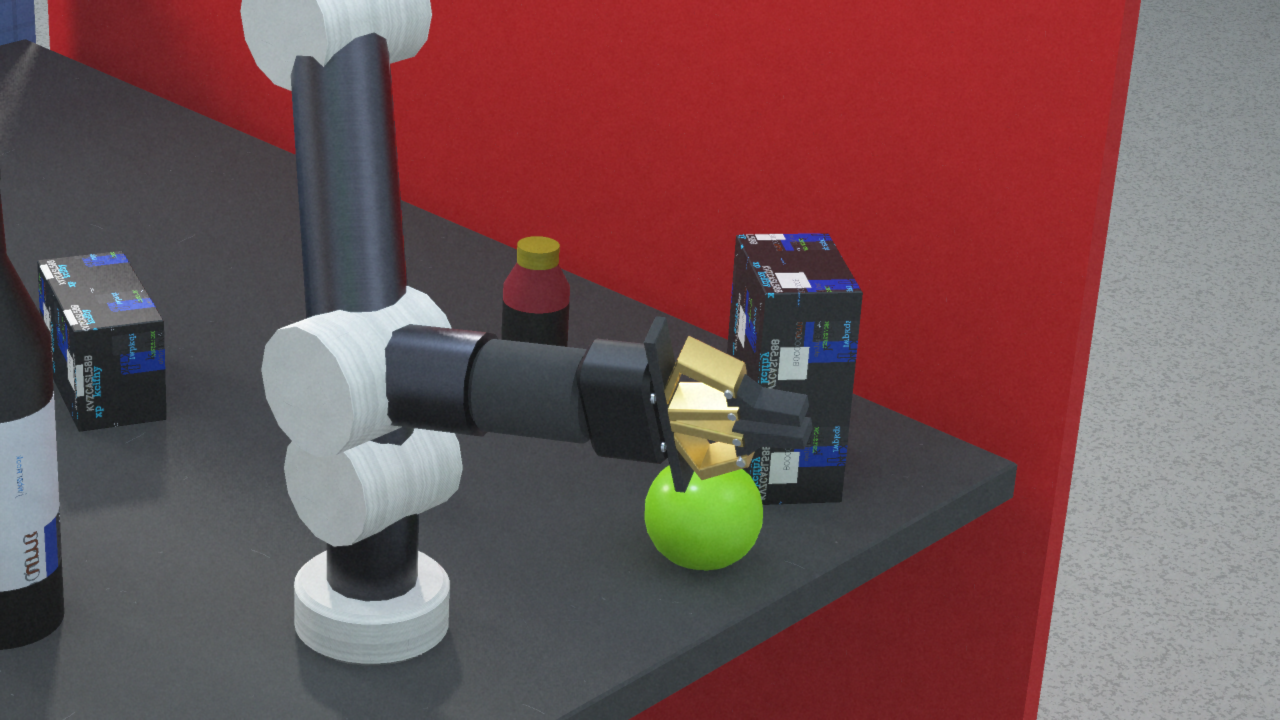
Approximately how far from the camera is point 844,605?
6.678ft

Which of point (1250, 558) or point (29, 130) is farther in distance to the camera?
point (1250, 558)

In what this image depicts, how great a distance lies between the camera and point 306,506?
1527mm

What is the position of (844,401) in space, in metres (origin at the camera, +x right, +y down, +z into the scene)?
(0.135, 0.027, 1.722)

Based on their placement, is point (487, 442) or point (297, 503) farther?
point (487, 442)

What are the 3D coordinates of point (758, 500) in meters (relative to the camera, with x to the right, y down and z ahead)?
(0.075, 0.089, 1.651)

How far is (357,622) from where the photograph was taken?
5.018 feet

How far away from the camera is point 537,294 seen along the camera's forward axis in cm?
184.8

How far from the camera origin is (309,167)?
138.6cm

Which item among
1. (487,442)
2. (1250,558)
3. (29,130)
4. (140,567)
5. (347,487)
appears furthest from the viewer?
(1250,558)

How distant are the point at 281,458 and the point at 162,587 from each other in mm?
181

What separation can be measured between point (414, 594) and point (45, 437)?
0.23 metres

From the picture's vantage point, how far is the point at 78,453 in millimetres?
1760

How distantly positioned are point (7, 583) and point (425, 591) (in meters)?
0.24

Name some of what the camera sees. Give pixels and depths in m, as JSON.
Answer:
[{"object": "bottle", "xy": [536, 295], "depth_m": 1.848}]

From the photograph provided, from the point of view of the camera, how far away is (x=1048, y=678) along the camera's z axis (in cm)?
333.2

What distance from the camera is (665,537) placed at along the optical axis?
1.64m

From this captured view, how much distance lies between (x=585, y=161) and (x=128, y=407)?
1.522 ft
